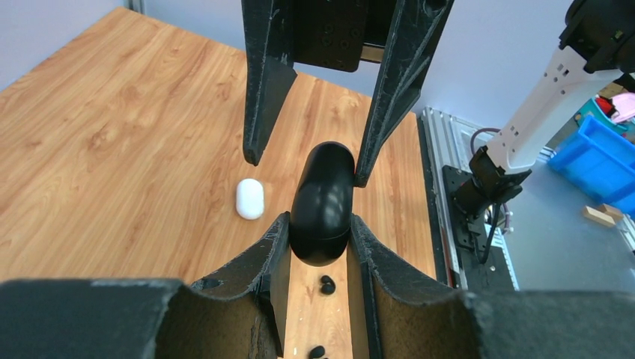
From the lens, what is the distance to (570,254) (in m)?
0.666

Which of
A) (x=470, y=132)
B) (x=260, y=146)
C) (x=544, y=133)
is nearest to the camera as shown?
(x=260, y=146)

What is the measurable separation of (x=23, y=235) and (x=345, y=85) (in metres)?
0.666

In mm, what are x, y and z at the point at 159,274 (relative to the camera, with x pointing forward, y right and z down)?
(388, -197, 111)

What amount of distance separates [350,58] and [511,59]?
72.2 centimetres

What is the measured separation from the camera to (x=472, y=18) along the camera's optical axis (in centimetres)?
67.9

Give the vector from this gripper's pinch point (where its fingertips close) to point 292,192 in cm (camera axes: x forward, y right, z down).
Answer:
(38.1, -4.9, -0.1)

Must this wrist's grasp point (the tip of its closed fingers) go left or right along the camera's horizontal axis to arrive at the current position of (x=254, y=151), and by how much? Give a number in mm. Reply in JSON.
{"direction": "left", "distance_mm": 29}

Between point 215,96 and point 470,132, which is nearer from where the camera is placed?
point 215,96

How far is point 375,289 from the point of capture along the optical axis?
0.076m

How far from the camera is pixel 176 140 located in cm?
51.7

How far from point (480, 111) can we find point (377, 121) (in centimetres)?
82.1

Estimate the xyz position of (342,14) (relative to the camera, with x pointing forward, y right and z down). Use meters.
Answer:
(0.166, 0.010, -0.087)

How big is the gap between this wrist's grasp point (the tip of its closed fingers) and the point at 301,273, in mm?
321

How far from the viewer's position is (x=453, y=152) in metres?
0.756

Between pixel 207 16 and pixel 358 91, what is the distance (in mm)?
390

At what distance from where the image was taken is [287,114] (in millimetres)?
645

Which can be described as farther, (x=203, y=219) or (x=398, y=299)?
(x=203, y=219)

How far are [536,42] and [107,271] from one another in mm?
893

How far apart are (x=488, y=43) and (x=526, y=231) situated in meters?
0.419

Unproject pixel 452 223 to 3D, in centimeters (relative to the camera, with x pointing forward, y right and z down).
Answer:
(60.1, 24.1, 7.6)

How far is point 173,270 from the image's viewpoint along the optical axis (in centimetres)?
39.6

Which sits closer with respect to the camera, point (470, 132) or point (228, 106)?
point (228, 106)

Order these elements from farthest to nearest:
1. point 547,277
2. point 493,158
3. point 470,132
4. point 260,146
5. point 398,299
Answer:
1. point 470,132
2. point 547,277
3. point 493,158
4. point 260,146
5. point 398,299

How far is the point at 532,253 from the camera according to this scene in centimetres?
62.9

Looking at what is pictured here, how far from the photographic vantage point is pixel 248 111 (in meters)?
0.144

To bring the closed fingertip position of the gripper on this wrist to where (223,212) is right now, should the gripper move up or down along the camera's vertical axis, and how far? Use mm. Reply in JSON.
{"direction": "down", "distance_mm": 26}
